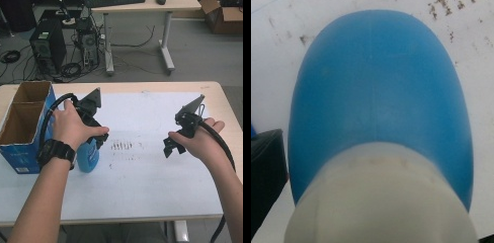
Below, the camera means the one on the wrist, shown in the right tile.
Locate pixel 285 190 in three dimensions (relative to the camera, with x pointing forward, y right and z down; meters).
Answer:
(0.241, -0.091, 0.073)

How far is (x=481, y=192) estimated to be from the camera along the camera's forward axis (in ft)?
0.777

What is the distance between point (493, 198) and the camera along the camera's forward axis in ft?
0.781

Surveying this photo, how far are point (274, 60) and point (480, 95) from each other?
19.4 cm

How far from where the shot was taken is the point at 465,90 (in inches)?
8.51

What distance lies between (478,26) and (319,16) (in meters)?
0.140

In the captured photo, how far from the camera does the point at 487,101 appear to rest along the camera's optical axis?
218 millimetres

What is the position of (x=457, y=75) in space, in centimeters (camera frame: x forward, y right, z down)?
(21.3, 7.8, -4.2)

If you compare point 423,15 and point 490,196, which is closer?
point 423,15

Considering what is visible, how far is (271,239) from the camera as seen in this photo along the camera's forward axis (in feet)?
0.829

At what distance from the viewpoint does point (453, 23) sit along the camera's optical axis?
0.671 ft

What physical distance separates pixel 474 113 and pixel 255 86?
208mm

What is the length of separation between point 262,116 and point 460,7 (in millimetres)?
207

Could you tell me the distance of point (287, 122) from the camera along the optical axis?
0.739ft

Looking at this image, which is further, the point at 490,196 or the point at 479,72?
the point at 490,196

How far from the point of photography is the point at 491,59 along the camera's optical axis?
0.210 metres

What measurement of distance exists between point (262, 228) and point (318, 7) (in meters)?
0.234

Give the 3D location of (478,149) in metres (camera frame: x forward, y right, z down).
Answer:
(0.228, 0.103, 0.028)

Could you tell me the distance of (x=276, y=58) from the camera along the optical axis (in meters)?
0.213

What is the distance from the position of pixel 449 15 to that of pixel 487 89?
7.5 cm
